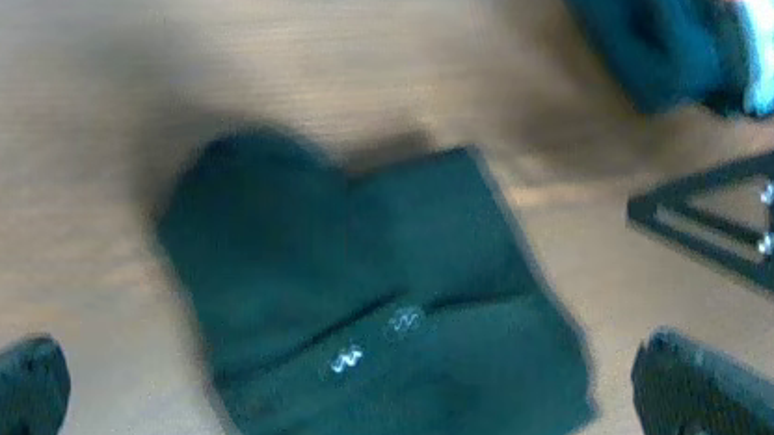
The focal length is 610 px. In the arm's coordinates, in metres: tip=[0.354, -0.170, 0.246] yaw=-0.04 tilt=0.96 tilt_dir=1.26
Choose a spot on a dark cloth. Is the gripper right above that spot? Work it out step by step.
Dark cloth: at (395, 348)
Spot straight below the gripper: (170, 420)
Offset right in the image: about 0.106 m
Offset up in the image: about 0.036 m
Image right, in the arm's axes = (cos(yaw), sin(yaw)) = (cos(-0.04), sin(-0.04)) = (0.999, -0.040)
Image up, in the arm's axes = (-sin(yaw), cos(yaw)) = (0.040, 0.999)
Move = offset right * image right + offset up * image up = 0.106 * (0.999, -0.040) + 0.036 * (0.040, 0.999) = (0.107, 0.032) m
New position = tip + move = (0.354, -0.170) + (0.107, 0.032) = (0.461, -0.138) m
Length of the move = sqrt(0.107^2 + 0.032^2) = 0.112 m
Lined up (within 0.02 m)? 0.112 >= 0.02, so no
